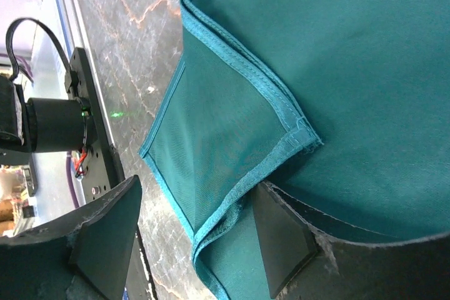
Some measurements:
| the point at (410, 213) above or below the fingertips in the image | Below |
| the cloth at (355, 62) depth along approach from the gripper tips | 1.9 cm |
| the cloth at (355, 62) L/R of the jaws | Right |
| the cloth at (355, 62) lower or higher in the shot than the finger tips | Higher |
